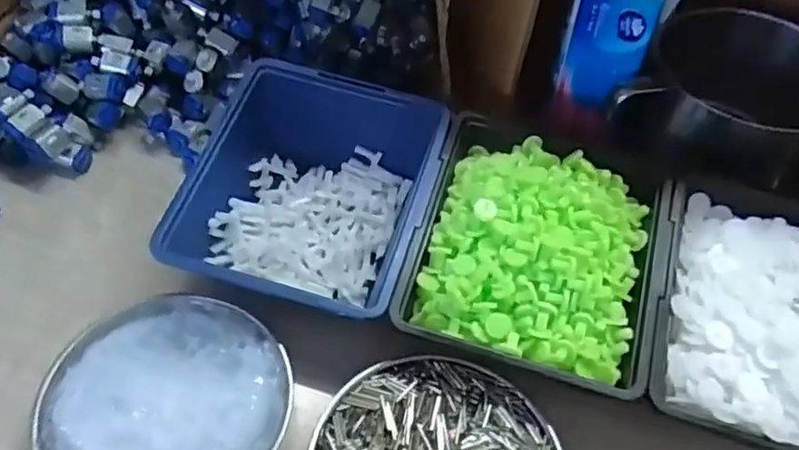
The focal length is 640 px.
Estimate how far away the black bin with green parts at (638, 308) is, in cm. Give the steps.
Opposite edges: (415, 229), (657, 310)
Real size ≈ 15.6 cm
Apparent size = √((657 - 415)² + (310 - 229)²) = 255 px
Depth = focal length · real size / apparent size = 640 · 15.6 / 255 = 39.2 cm
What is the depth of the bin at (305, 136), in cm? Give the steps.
Opposite edges: (200, 155), (421, 222)
Real size ≈ 15.5 cm
Apparent size = √((421 - 200)² + (222 - 155)²) = 231 px
Depth = focal length · real size / apparent size = 640 · 15.5 / 231 = 42.9 cm
